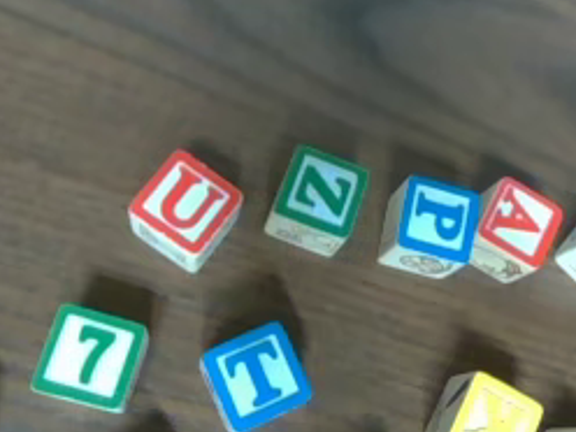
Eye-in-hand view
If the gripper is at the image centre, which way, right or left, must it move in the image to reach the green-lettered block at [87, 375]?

left

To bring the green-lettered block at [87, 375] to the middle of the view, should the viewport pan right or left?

left

